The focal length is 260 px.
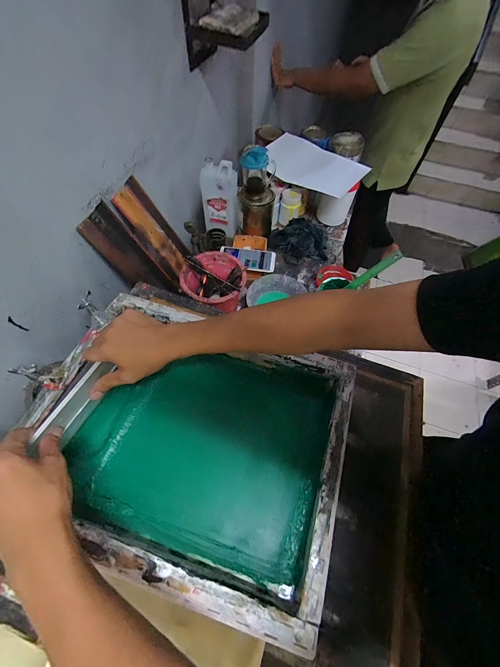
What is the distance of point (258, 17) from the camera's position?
0.655 metres

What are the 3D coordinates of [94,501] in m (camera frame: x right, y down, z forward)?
(-0.209, 0.226, 0.356)

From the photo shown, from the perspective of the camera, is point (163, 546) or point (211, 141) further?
point (211, 141)

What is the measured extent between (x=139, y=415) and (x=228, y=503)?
7.34 inches

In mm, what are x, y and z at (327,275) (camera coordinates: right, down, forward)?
(230, -171, 781)

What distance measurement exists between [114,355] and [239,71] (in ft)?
3.326

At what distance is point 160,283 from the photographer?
638mm

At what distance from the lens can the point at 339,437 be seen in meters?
0.386

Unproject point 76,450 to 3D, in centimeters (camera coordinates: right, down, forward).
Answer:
(-25.5, 17.2, 38.8)

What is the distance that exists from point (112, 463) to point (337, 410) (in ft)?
1.122

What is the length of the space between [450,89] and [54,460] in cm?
158.8

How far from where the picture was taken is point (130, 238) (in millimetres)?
596

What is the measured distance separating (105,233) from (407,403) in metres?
0.661

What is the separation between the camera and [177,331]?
1.191 feet

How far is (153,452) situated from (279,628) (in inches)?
9.83

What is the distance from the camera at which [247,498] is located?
377 millimetres

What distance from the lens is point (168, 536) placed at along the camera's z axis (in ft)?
1.134

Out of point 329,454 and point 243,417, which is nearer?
point 329,454

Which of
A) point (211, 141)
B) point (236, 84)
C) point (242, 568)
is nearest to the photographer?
point (242, 568)

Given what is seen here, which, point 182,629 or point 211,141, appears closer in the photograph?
point 182,629

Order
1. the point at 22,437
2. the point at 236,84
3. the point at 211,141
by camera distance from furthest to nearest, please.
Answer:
the point at 211,141
the point at 236,84
the point at 22,437

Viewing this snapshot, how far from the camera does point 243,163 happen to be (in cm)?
68.9

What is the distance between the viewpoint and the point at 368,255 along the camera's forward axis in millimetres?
1810
